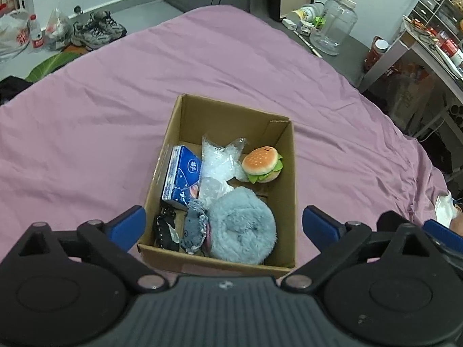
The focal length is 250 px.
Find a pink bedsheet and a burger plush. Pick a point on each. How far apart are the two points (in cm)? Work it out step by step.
Pink bedsheet: at (68, 153), depth: about 32.4 cm
Burger plush: at (262, 164), depth: about 30.6 cm
Difference in the image plane: about 27.9 cm
Depth difference = 32.4 - 30.6 = 1.8 cm
Distance = sqrt(difference in the image plane^2 + depth difference^2) = sqrt(27.9^2 + 1.8^2) = 28.0 cm
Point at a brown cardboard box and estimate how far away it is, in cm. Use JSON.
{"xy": [196, 117], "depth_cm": 33.9}
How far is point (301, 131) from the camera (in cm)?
45.1
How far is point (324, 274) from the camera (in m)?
0.06
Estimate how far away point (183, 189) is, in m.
0.29
